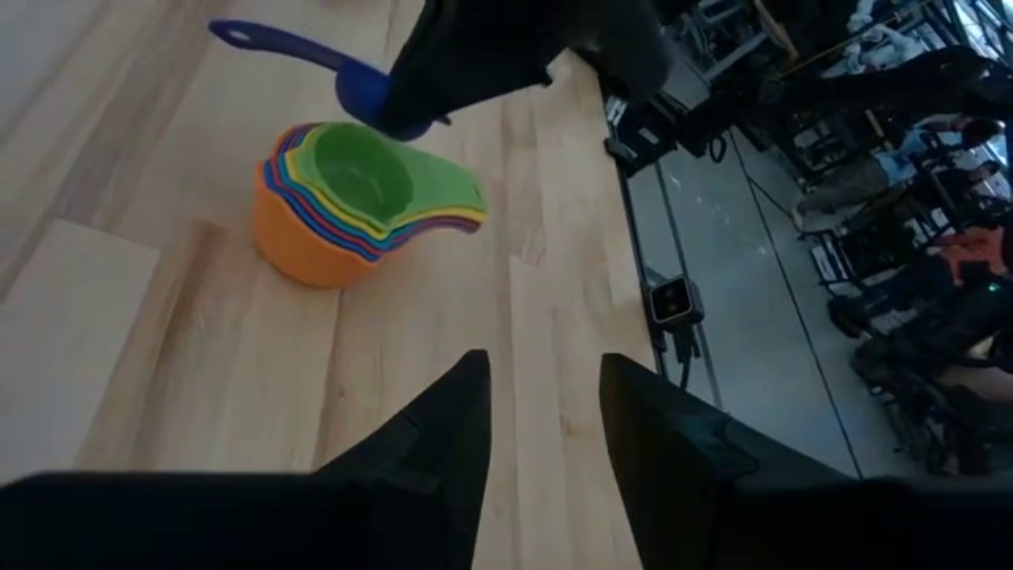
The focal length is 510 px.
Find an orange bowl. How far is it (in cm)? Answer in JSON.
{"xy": [311, 260], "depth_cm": 27.1}
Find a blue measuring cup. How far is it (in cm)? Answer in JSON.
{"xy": [360, 79], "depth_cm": 23.6}
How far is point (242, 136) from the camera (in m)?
0.311
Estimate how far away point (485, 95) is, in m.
0.235
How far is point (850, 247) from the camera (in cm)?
444.4
